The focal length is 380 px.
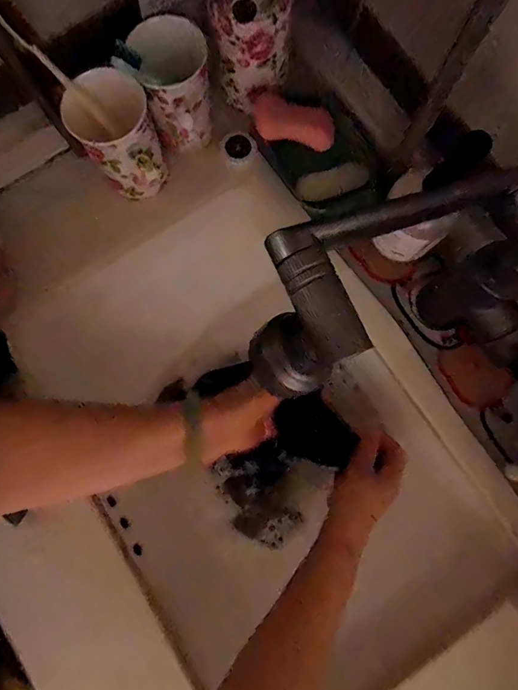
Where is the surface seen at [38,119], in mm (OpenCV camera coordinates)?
(-233, -239, 392)

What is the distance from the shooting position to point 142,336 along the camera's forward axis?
513 millimetres

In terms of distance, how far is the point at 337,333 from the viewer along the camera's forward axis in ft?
0.637

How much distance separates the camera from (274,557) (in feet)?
1.561

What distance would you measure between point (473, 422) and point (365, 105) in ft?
1.122

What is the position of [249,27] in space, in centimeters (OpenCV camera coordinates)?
(-0.9, -29.0, 33.8)

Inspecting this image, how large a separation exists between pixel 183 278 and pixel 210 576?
0.375m

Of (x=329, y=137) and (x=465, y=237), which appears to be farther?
(x=329, y=137)

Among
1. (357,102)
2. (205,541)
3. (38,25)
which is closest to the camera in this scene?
(38,25)

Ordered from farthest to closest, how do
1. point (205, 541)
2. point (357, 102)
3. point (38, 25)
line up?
1. point (205, 541)
2. point (357, 102)
3. point (38, 25)

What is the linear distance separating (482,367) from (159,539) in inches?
16.15

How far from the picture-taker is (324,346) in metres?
0.197

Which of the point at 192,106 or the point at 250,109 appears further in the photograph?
the point at 250,109

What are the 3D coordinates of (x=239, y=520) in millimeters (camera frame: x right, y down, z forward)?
(-26, 226, 488)

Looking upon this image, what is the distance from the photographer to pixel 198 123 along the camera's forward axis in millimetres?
392

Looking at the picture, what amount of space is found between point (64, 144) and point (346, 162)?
0.322m

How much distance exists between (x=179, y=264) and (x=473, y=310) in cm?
34.5

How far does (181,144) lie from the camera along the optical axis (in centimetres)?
41.5

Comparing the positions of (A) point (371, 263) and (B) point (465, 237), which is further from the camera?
(A) point (371, 263)

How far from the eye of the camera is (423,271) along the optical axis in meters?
0.394

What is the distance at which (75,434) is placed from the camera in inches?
12.39

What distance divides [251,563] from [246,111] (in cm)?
53.4

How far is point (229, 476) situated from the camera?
19.46 inches
